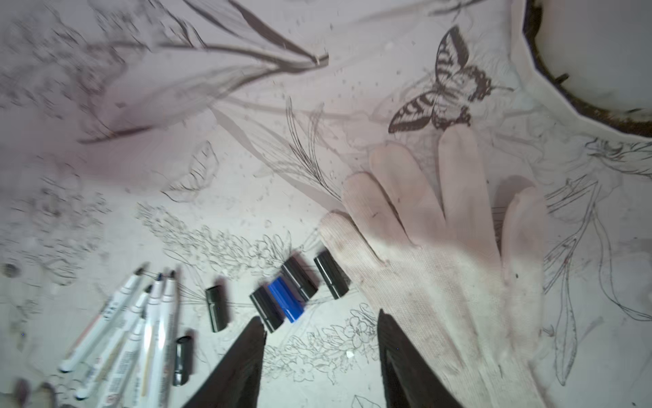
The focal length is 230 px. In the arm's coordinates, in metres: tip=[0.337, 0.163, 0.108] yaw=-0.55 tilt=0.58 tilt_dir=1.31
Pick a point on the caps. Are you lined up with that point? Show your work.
Caps: pixel (300, 279)
Spot straight below the gripper: (342, 279)
Offset right in the image: about -0.033 m
Offset up in the image: about 0.000 m
Image right, in the arm's axes = (cos(yaw), sin(yaw)) = (cos(-0.55), sin(-0.55)) = (0.853, -0.523)
Image up, in the arm's axes = (-sin(yaw), cos(yaw)) = (0.523, 0.853)
Move = offset right * image right + offset up * image up = -0.033 * (0.853, -0.523) + 0.000 * (0.523, 0.853) = (-0.028, 0.017) m
Goal = tip + move = (0.337, 0.163) + (-0.028, 0.017) = (0.309, 0.180) m
Length of the move = sqrt((-0.028)^2 + 0.017^2) = 0.033 m
Lined up (within 0.02 m)? 0.033 >= 0.02, so no
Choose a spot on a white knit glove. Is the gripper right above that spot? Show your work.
White knit glove: pixel (434, 254)
Spot straight below the gripper: (342, 279)
Offset right in the image: about 0.070 m
Offset up in the image: about 0.020 m
Image right, in the arm's axes = (cos(yaw), sin(yaw)) = (cos(-0.55), sin(-0.55)) = (0.853, -0.523)
Image up, in the arm's axes = (-sin(yaw), cos(yaw)) = (0.523, 0.853)
Move = offset right * image right + offset up * image up = 0.070 * (0.853, -0.523) + 0.020 * (0.523, 0.853) = (0.070, -0.020) m
Goal = tip + move = (0.337, 0.163) + (0.070, -0.020) = (0.407, 0.143) m
Length of the move = sqrt(0.070^2 + (-0.020)^2) = 0.073 m
Lined up (within 0.02 m)? 0.073 >= 0.02, so no
